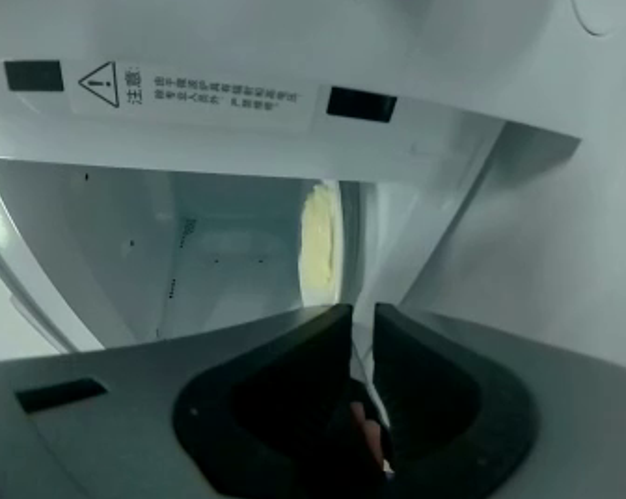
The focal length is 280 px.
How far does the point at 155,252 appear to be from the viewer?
35.2 centimetres

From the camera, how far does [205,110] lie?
0.245 ft

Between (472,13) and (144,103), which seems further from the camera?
(144,103)

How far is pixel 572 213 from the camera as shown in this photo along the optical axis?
0.264 ft

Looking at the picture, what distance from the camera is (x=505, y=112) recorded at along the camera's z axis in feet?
0.170

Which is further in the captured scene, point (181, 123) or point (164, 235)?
point (164, 235)

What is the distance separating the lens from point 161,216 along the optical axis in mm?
363

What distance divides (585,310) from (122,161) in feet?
0.572

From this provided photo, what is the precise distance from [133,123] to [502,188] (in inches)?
5.96

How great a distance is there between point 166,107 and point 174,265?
0.359 metres

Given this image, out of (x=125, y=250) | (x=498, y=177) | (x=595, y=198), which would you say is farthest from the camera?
(x=125, y=250)

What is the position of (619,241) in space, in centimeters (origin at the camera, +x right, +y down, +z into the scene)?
(10.2, 0.5, 6.4)

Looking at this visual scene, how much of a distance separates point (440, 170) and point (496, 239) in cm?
5.1

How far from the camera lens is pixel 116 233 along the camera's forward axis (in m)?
0.260

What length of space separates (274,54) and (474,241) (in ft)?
0.458

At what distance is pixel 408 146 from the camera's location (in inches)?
3.67

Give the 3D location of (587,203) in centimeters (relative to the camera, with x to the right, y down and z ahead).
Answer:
(9.9, -1.0, 7.3)

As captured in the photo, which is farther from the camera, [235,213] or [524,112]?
[235,213]

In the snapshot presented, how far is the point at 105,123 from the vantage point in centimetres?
7.3

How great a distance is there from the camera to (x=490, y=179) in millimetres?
119

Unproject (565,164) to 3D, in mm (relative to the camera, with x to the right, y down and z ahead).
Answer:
(97, -27, 79)

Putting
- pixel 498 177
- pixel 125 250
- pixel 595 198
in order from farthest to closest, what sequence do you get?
pixel 125 250
pixel 498 177
pixel 595 198

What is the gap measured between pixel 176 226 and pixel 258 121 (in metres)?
0.377
